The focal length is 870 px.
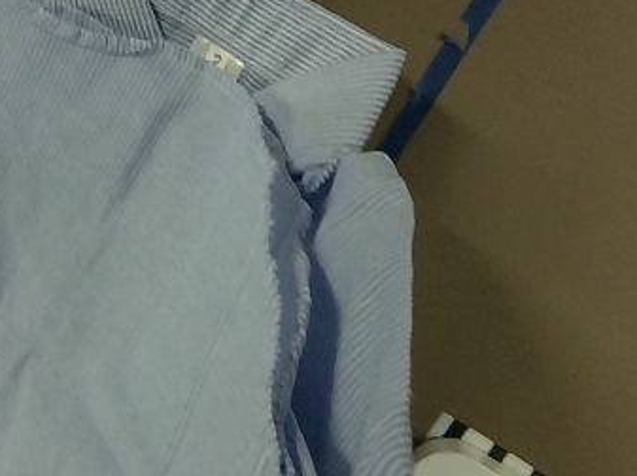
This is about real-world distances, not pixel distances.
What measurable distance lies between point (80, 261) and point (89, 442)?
0.08m

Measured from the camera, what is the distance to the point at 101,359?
14.85 inches

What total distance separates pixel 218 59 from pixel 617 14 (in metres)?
0.16

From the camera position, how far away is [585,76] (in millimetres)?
352

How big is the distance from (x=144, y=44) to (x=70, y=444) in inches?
6.94

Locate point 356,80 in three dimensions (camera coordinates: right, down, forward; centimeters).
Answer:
(1.4, -6.0, 33.0)

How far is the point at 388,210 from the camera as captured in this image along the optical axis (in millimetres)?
271

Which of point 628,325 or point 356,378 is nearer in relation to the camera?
point 356,378

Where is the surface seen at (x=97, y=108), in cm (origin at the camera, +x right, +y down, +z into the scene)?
(-9.5, -5.5, 36.7)

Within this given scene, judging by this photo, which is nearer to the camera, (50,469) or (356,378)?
(356,378)

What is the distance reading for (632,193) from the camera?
35.9 centimetres

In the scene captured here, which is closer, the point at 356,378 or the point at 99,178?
the point at 356,378

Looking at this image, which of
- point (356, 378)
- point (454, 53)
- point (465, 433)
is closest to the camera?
point (356, 378)

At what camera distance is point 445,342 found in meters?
0.38

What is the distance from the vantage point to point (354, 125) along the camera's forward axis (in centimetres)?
32.5

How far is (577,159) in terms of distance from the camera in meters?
0.36

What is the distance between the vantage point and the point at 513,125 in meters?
0.36

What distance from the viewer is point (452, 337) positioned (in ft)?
1.24

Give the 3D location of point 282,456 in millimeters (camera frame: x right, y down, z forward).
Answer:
(-8, 49, 202)

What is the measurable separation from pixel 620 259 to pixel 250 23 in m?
0.18

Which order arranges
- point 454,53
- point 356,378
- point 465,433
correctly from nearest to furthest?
1. point 356,378
2. point 454,53
3. point 465,433

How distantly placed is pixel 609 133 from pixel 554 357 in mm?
96

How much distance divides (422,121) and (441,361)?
0.336ft
